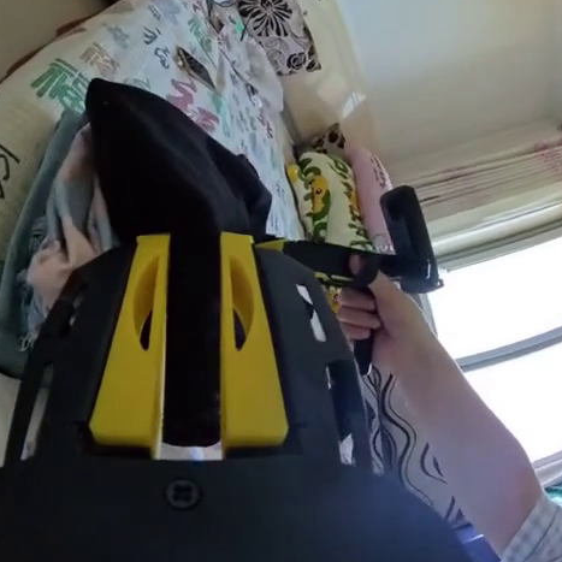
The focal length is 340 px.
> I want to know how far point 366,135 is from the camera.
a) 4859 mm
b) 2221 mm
b
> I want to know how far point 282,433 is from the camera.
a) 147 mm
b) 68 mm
b
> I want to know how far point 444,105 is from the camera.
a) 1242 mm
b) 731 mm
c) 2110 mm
c
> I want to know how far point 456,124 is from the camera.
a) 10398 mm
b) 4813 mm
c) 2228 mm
c
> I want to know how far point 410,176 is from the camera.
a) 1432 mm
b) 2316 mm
b
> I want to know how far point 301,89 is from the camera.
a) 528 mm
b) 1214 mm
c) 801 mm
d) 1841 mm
d
